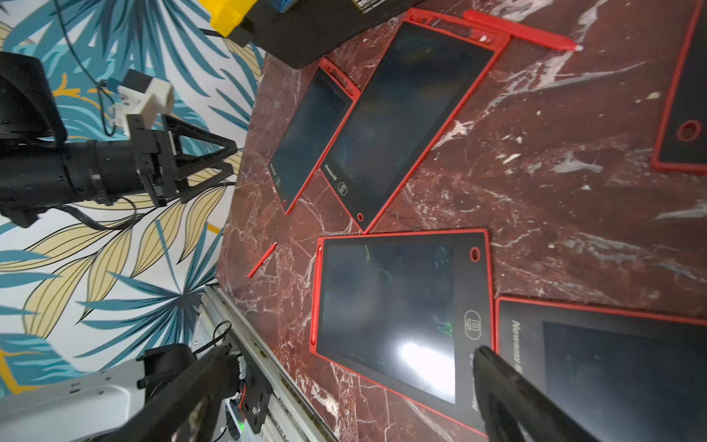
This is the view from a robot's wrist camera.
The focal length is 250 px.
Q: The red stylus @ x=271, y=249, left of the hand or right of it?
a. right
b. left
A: b.
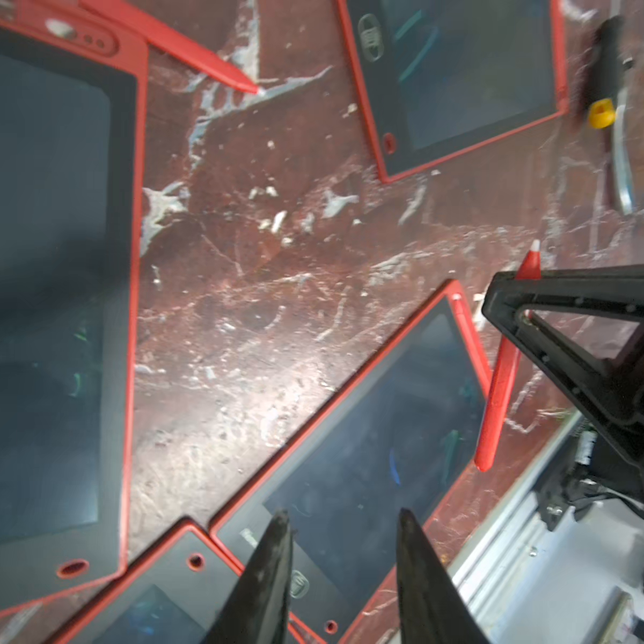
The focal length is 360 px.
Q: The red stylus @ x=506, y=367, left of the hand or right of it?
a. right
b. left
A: a.
